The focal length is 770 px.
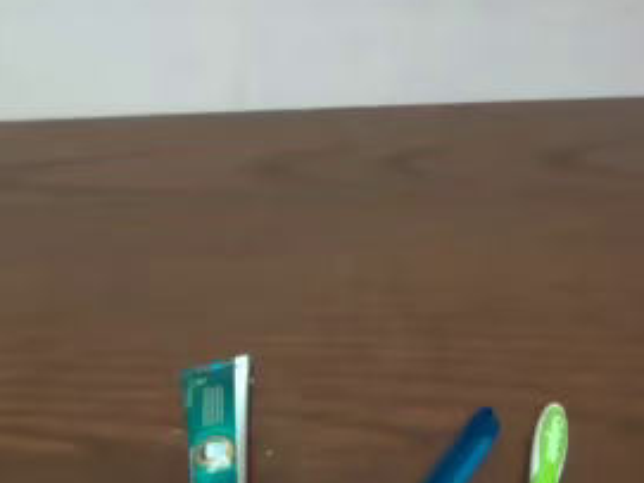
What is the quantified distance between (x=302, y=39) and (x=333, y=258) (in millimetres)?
217

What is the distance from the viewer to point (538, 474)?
0.985ft

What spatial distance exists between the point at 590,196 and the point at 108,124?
1.190ft

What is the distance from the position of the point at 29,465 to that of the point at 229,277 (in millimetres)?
149

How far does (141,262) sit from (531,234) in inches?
8.91

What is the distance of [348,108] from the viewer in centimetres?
61.5

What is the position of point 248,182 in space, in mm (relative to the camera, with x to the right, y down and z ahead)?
(-50, -40, 517)

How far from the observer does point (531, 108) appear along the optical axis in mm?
604

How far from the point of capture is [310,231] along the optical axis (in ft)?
1.519

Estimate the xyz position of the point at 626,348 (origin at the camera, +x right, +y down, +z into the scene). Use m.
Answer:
(0.144, 0.050, 0.368)

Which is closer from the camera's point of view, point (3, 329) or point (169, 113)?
point (3, 329)

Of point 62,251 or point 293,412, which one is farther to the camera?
point 62,251

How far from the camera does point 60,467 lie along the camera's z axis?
12.44 inches

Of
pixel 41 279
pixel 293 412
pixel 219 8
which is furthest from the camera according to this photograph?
pixel 219 8

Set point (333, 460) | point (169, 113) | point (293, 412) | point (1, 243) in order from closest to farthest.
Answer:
1. point (333, 460)
2. point (293, 412)
3. point (1, 243)
4. point (169, 113)

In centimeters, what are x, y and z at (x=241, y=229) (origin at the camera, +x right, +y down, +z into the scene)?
(-4.9, -0.7, 46.8)

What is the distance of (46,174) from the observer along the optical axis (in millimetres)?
537

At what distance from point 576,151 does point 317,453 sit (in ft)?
1.051

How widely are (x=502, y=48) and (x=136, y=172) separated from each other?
290 millimetres

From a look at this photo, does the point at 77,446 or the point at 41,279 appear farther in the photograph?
the point at 41,279

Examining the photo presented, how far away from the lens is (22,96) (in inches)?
23.80

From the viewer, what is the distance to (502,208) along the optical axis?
1.575 feet

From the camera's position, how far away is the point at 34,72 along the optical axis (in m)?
0.593
